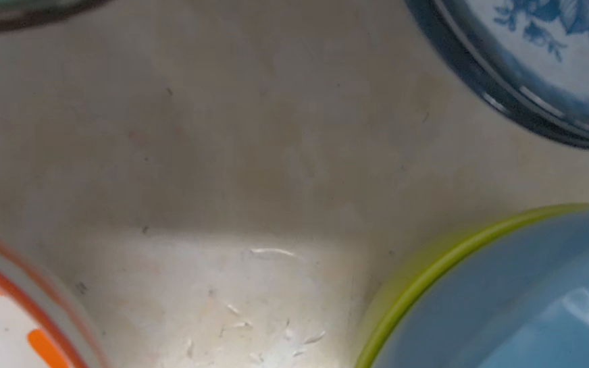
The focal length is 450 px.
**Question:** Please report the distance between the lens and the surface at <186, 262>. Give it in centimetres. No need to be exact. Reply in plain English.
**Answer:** The surface at <186, 262> appears at a camera distance of 14 centimetres.

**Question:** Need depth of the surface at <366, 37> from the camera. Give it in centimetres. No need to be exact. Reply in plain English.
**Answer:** Looking through the camera, the surface at <366, 37> is about 13 centimetres away.

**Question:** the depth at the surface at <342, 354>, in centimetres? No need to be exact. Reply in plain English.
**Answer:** The surface at <342, 354> has a depth from the camera of 15 centimetres.

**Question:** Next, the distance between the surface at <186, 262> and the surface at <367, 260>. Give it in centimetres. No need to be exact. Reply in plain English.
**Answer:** The straight-line distance between the surface at <186, 262> and the surface at <367, 260> is 6 centimetres.

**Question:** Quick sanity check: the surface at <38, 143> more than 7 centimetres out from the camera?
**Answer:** yep

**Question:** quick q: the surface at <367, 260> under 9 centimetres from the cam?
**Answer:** nope

